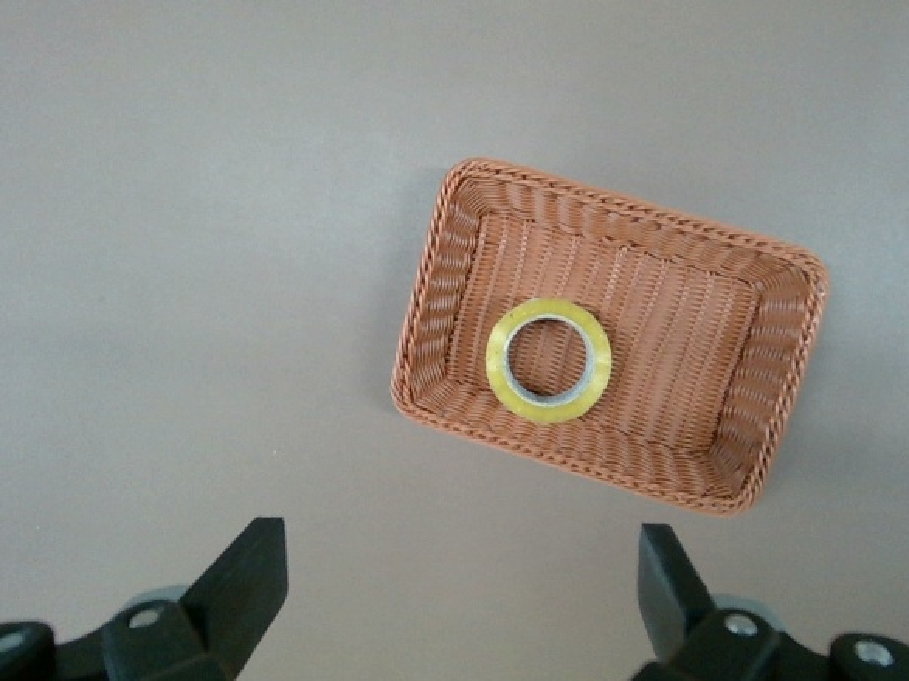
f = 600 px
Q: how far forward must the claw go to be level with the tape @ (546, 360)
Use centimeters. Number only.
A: 43.4
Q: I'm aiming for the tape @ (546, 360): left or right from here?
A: right
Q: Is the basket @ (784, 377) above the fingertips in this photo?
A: yes
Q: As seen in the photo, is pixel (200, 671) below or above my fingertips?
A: below
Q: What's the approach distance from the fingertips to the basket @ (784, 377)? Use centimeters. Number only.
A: 34.6
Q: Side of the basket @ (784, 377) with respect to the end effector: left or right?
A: right
